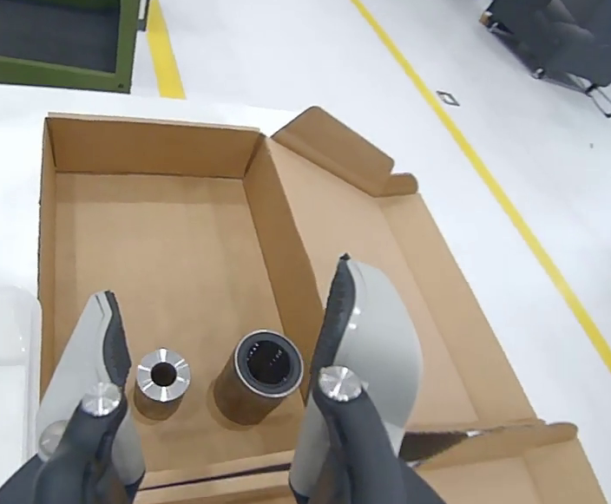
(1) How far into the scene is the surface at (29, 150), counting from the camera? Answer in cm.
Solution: 40.4 cm.
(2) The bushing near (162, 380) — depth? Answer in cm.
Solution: 28.5 cm.
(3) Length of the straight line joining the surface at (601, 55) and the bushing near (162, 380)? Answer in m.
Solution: 4.134 m.
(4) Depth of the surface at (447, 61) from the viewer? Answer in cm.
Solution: 281.5 cm.
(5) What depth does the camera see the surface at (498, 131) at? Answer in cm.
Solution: 247.5 cm.
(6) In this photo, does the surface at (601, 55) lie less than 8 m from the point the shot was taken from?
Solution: Yes.
